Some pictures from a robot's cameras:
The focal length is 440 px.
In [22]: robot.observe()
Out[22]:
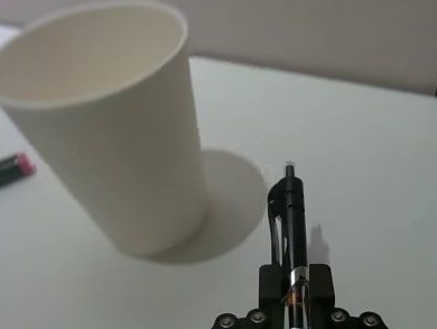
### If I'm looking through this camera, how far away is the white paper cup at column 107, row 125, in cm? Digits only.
18.1

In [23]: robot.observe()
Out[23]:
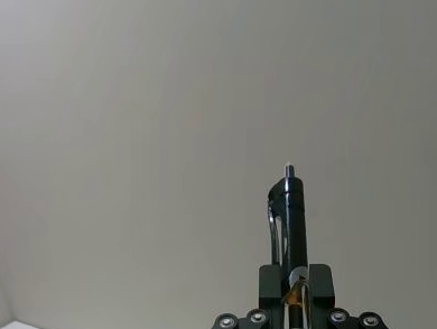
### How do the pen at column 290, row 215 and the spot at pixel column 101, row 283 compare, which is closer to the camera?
pen at column 290, row 215

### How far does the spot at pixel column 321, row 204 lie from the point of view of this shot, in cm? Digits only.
35.1

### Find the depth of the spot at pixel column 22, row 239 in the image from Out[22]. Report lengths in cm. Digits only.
28.1

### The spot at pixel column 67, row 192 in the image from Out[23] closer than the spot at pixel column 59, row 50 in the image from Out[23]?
no

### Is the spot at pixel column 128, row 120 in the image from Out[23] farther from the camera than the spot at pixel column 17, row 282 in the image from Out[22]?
yes

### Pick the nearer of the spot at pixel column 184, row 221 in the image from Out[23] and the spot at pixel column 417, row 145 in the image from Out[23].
spot at pixel column 417, row 145 in the image from Out[23]

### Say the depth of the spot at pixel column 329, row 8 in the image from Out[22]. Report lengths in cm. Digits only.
31.6

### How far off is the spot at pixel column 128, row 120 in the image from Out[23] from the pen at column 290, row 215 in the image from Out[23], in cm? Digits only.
34.7

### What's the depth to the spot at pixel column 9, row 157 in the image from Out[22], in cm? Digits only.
32.0

